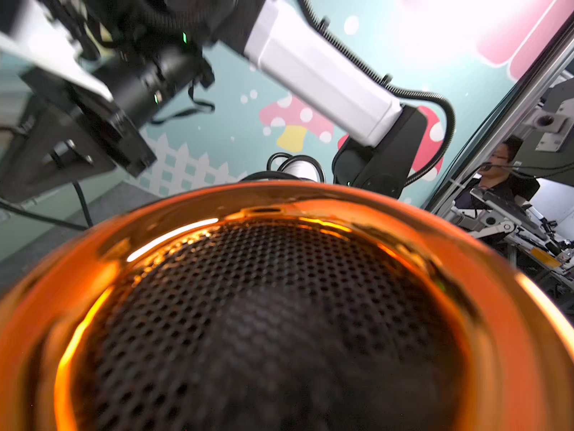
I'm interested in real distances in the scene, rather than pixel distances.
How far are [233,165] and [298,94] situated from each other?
0.45 m

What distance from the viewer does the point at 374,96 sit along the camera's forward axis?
0.896 feet

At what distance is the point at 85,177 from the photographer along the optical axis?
0.20m

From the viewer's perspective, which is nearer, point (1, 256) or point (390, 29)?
point (1, 256)

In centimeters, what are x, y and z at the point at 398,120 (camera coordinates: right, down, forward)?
(12.9, -10.5, 28.9)

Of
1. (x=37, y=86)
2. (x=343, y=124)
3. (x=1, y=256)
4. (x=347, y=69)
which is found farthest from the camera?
(x=1, y=256)

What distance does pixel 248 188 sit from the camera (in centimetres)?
6.0

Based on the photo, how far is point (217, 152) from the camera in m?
0.66

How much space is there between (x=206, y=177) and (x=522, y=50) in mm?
800

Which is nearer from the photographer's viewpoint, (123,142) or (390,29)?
(123,142)

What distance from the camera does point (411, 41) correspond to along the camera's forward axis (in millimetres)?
540

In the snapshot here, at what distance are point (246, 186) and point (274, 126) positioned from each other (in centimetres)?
60.8

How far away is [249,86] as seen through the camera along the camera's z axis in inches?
22.85

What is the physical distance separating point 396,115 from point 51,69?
1.029ft

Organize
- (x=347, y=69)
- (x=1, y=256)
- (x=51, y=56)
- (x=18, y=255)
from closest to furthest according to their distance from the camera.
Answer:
(x=51, y=56)
(x=347, y=69)
(x=1, y=256)
(x=18, y=255)

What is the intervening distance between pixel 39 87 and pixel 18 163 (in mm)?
55

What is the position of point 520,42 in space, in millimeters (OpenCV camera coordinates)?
(502, -352, 547)

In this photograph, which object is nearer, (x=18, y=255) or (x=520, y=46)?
(x=18, y=255)

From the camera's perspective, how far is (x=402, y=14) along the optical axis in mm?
517

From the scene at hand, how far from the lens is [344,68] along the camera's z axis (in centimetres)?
25.3

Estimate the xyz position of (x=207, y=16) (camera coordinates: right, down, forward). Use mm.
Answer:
(-67, -156, 193)

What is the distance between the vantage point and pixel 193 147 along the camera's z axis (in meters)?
0.65

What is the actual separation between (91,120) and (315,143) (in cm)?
53.7
